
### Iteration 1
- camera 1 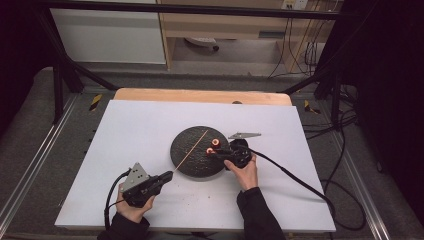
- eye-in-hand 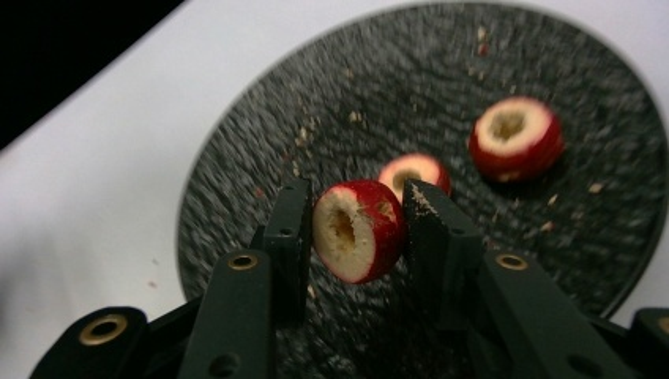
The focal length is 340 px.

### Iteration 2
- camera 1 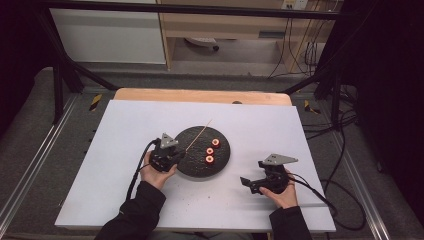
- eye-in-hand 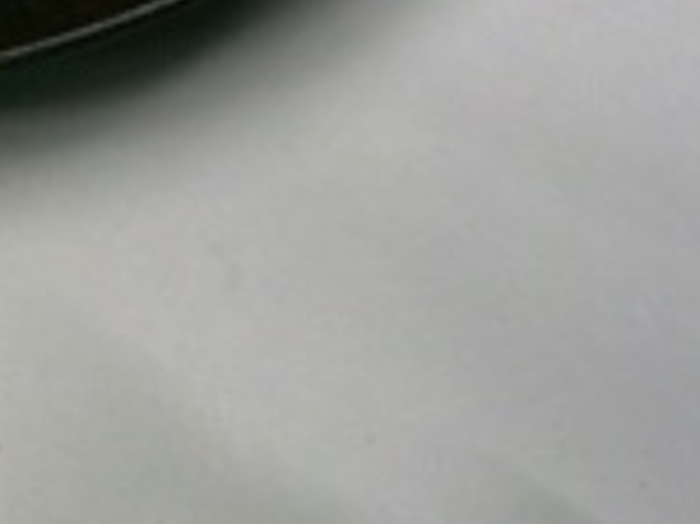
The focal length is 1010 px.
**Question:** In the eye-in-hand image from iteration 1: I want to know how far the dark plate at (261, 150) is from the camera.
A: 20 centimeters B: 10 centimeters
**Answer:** A

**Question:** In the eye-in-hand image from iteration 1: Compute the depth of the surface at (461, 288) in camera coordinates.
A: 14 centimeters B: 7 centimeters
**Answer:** B

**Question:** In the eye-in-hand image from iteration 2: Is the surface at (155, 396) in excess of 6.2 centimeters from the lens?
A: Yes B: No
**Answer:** A

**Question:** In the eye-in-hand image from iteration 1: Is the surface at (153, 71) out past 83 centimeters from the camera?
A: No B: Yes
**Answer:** A

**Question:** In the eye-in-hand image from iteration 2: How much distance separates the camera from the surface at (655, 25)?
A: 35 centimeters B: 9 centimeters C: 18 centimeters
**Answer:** C

